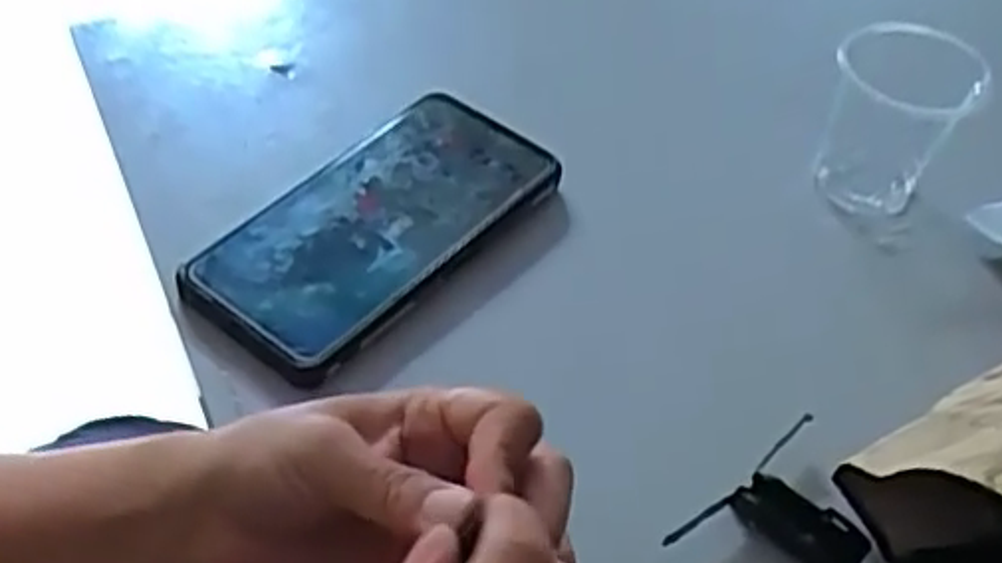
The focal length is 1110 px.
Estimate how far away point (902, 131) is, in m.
0.456
